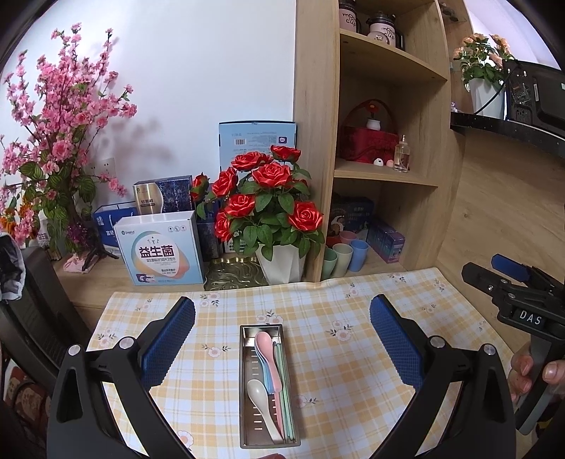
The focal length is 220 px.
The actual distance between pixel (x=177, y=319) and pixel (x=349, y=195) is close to 37 inches.
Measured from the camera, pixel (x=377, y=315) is 4 inches away.
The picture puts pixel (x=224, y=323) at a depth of 20 inches.
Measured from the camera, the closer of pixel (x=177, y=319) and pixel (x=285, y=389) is pixel (x=177, y=319).
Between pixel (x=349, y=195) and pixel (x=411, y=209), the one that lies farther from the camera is pixel (x=349, y=195).
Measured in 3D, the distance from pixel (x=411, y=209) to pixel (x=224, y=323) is 30 inches.
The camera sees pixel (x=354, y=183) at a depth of 35 inches.
